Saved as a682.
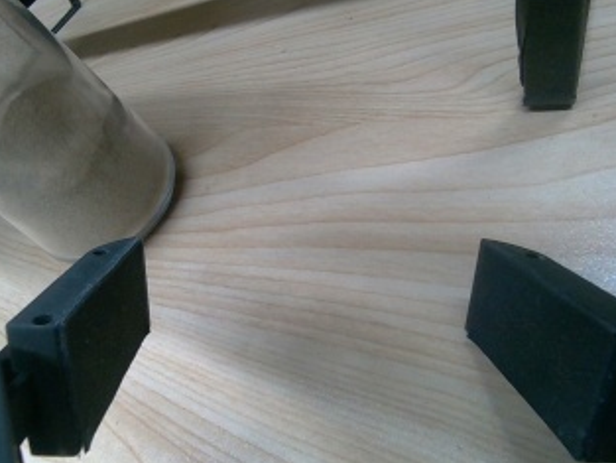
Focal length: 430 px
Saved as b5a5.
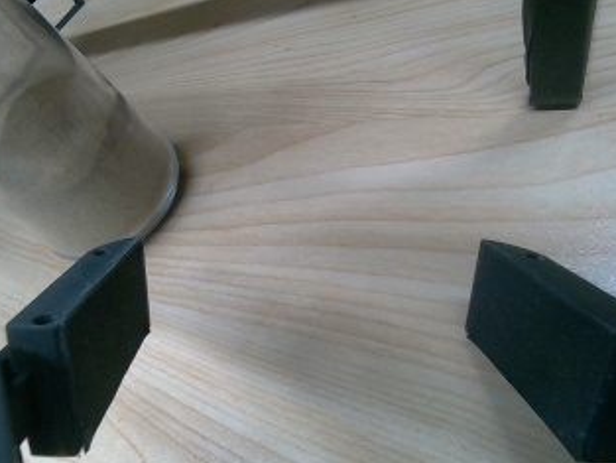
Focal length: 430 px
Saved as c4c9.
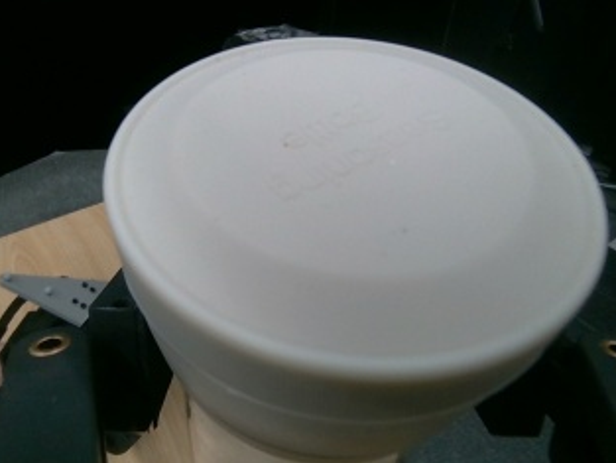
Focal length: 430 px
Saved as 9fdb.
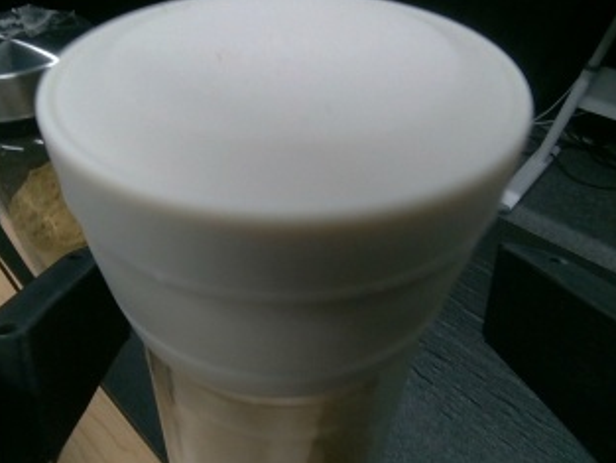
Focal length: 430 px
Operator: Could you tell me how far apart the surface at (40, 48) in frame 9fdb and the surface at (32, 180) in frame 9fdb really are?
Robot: 41 millimeters
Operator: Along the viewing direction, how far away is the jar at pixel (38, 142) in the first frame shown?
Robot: 154 millimeters
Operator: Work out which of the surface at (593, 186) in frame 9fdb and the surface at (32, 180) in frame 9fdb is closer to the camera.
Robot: the surface at (32, 180) in frame 9fdb
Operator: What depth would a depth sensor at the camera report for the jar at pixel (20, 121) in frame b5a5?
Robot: 148 millimeters
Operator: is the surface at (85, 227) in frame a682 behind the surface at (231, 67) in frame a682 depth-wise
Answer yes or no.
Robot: no
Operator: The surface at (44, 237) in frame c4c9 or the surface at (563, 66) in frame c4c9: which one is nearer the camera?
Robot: the surface at (44, 237) in frame c4c9
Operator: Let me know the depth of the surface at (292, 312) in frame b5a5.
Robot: 147 millimeters
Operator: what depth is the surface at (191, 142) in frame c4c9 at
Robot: 66 millimeters
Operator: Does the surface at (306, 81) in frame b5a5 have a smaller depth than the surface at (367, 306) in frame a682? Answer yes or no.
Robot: no
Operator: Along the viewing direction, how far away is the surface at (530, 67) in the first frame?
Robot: 143 millimeters
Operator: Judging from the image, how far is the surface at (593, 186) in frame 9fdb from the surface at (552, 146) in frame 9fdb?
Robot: 343 millimeters
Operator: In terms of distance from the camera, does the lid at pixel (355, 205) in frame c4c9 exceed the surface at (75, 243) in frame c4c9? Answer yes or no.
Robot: no
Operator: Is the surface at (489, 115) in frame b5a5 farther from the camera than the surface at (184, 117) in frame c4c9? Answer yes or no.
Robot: yes
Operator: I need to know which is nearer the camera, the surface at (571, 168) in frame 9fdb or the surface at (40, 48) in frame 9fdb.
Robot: the surface at (40, 48) in frame 9fdb
